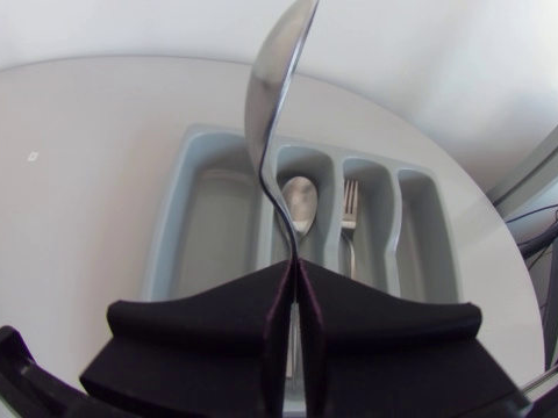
**Question:** Give me the direct distance from the glossy metal spoon at <300, 203> to the metal fork at <351, 203>.
**Answer:** 6.0 cm.

**Question:** the depth at the glossy metal spoon at <300, 203>?
**Answer:** 26.4 cm.

**Question:** Find which of the spot at <489, 130> and the spot at <131, 268> lies farther from the camera.
**Answer:** The spot at <489, 130>.

